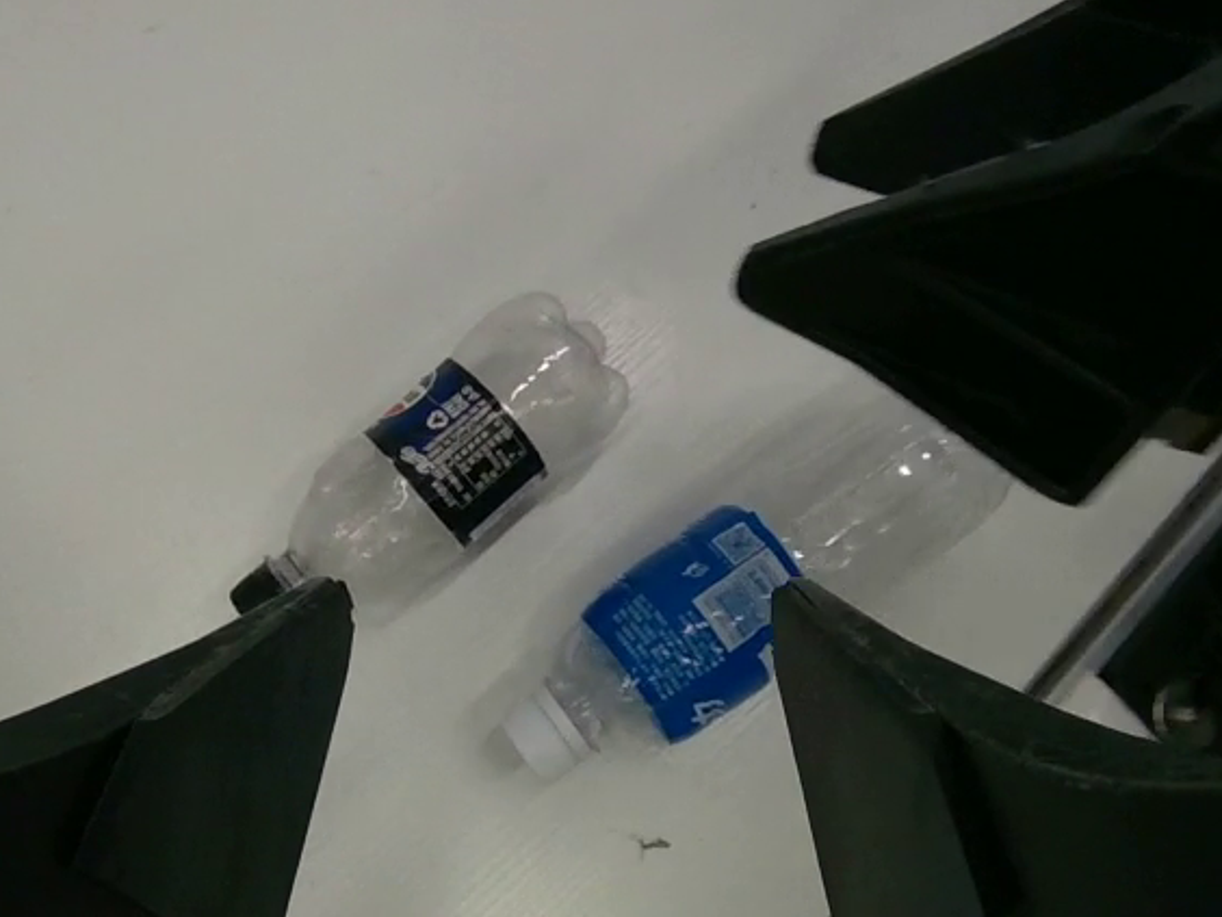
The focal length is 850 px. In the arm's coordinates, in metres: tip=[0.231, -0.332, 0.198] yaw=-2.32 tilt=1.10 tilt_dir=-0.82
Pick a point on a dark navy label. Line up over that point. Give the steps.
Dark navy label: at (464, 454)
Spot straight below the gripper: (505, 635)
Offset right in the picture ≈ -0.017 m
Offset up in the picture ≈ 0.057 m
Picture right, in the arm's axes = (cos(yaw), sin(yaw)) = (cos(-2.32), sin(-2.32)) = (-0.681, -0.732)
Picture up, in the arm's axes = (-sin(yaw), cos(yaw)) = (0.732, -0.681)
Move = offset right × picture right + offset up × picture up = -0.017 × (-0.681, -0.732) + 0.057 × (0.732, -0.681) = (0.053, -0.026) m
Target = tip + move = (0.231, -0.332) + (0.053, -0.026) = (0.284, -0.358) m
Distance to move = √(0.053² + (-0.026)²) = 0.059 m
Lined up to begin with (within 0.02 m)? 0.059 ≥ 0.02, so no
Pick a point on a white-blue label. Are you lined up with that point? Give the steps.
White-blue label: at (681, 621)
Spot straight below the gripper: (505, 635)
Offset right in the picture ≈ 0.055 m
Offset up in the picture ≈ 0.003 m
Picture right, in the arm's axes = (cos(yaw), sin(yaw)) = (cos(-2.32), sin(-2.32)) = (-0.681, -0.732)
Picture up, in the arm's axes = (-sin(yaw), cos(yaw)) = (0.732, -0.681)
Move = offset right × picture right + offset up × picture up = 0.055 × (-0.681, -0.732) + 0.003 × (0.732, -0.681) = (-0.035, -0.042) m
Target = tip + move = (0.231, -0.332) + (-0.035, -0.042) = (0.196, -0.374) m
Distance to move = √((-0.035)² + (-0.042)²) = 0.055 m
Lined up (within 0.02 m)? 0.055 ≥ 0.02, so no
